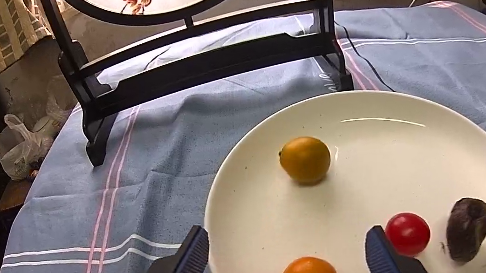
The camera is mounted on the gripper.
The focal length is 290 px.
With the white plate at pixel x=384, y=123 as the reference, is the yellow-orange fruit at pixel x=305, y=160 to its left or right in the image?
Left
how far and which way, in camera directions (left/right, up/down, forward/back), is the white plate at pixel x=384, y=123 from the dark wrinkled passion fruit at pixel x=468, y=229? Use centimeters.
Left 1.7 centimeters / up 7.9 centimeters / forward 12.4 centimeters
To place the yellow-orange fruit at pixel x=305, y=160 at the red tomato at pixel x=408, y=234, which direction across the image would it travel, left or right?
Right
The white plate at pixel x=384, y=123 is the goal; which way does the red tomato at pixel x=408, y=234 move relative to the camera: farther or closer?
Farther
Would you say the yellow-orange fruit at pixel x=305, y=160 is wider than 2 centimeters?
Yes
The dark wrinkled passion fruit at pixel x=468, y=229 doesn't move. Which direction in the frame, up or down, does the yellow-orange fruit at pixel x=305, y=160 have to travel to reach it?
Down
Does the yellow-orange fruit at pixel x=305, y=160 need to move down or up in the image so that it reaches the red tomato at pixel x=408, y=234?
Down
